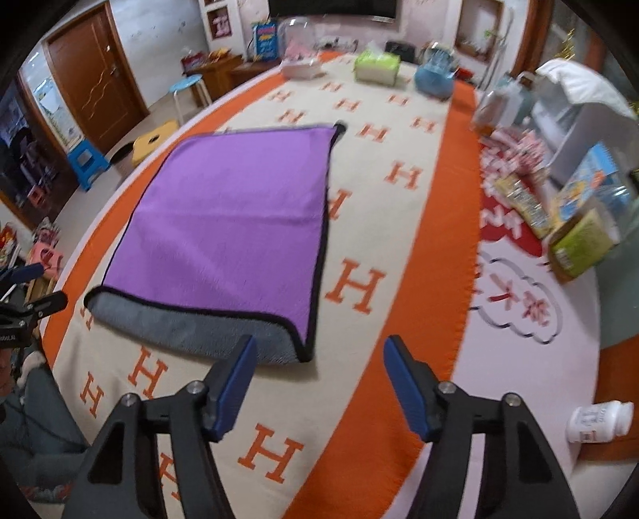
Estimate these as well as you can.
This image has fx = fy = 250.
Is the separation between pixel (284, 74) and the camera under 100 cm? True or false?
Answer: true
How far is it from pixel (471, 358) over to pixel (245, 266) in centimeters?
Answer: 24.1 cm
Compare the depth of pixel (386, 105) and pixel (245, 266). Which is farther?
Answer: pixel (386, 105)
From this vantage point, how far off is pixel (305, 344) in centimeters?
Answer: 20.2 cm
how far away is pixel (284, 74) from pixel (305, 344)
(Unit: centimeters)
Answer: 62.9 cm
